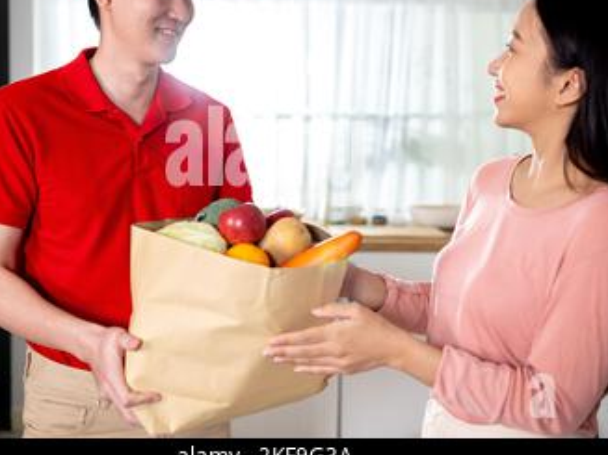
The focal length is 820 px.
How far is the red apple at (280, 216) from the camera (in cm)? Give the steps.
Edges: (266, 226), (294, 213)
Physical size ≈ 3.7 cm
Size in pixels = √((294 − 266)² + (226 − 213)²) = 31 px
Distance from the camera = focal length × physical size / size in pixels = 820 × 3.7 / 31 = 97.9 cm
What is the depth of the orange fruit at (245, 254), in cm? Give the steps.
Edges: (227, 249), (271, 261)
Physical size ≈ 4.6 cm
Size in pixels = √((271 − 227)² + (261 − 249)²) = 46 px
Distance from the camera = focal length × physical size / size in pixels = 820 × 4.6 / 46 = 82.0 cm
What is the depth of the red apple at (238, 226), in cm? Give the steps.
Edges: (217, 224), (266, 224)
Physical size ≈ 5.2 cm
Size in pixels = 266 − 217 = 49 px
Distance from the camera = focal length × physical size / size in pixels = 820 × 5.2 / 49 = 87.0 cm
